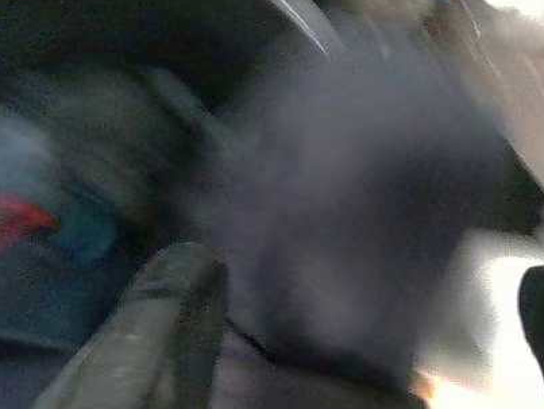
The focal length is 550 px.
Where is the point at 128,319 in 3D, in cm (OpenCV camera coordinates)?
(-1.8, 1.5, 7.2)

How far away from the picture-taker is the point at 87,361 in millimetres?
66

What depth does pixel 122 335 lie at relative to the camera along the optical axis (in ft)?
0.23

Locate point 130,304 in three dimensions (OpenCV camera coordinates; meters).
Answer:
(-0.019, 0.014, 0.076)

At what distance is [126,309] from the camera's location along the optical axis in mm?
75

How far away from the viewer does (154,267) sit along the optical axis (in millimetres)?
87

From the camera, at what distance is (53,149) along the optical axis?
312 millimetres

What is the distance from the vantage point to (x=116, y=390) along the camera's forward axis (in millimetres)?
62

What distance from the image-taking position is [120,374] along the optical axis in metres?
0.06

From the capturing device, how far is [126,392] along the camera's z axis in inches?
2.42

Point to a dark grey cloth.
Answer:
(347, 239)
